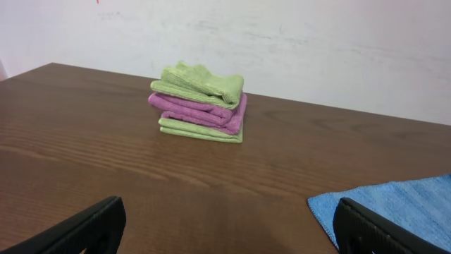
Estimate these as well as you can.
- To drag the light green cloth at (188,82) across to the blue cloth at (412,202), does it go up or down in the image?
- Down.
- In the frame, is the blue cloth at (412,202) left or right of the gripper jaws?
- Right.
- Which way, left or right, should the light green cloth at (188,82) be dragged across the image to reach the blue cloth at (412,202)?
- Right.
